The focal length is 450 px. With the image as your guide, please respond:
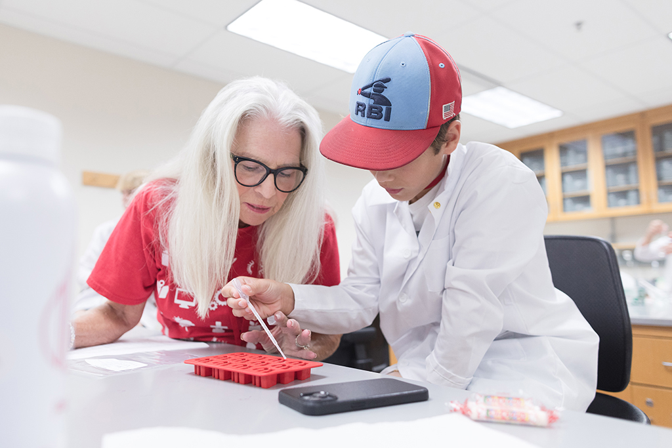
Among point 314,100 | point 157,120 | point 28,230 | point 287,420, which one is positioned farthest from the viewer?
point 314,100

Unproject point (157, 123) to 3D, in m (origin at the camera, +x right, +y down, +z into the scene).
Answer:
(-1.30, -0.73, 3.30)

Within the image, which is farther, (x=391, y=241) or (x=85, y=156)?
(x=85, y=156)

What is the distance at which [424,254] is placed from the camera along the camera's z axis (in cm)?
101

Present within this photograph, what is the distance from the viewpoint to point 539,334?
0.92 m

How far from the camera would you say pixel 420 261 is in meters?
1.01

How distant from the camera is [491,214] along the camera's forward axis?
920 mm

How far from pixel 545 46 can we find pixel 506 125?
65.0 inches

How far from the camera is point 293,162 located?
107 cm

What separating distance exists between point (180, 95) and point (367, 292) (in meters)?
2.87

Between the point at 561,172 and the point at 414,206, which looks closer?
the point at 414,206

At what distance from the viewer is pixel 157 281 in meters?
1.09

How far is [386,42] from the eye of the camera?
0.92 meters

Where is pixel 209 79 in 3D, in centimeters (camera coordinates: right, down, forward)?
(-99, -113, 354)

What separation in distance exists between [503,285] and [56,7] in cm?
280

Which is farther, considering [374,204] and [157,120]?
[157,120]

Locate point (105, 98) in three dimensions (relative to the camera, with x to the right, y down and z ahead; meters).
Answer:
(-1.55, -0.85, 3.06)

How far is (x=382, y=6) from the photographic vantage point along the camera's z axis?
8.08 ft

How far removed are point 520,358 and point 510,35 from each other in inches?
97.4

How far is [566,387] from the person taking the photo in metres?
0.82

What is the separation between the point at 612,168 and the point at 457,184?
413 centimetres

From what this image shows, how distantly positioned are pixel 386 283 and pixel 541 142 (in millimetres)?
4342

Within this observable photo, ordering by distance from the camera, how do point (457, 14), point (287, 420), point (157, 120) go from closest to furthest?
point (287, 420) → point (457, 14) → point (157, 120)
